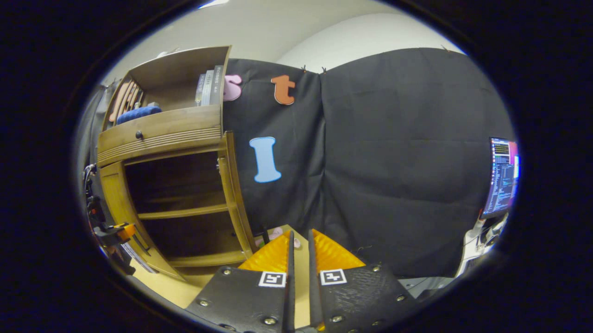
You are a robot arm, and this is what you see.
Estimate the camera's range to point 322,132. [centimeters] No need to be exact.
About 105 centimeters.
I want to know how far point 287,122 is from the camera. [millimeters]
Approximately 975 millimeters.
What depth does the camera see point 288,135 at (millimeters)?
Depth: 975 millimeters.
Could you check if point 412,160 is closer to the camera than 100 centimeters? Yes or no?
yes
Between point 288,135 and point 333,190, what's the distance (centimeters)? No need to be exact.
They're about 53 centimeters apart.
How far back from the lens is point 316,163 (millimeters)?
I'd say 1045 millimeters.
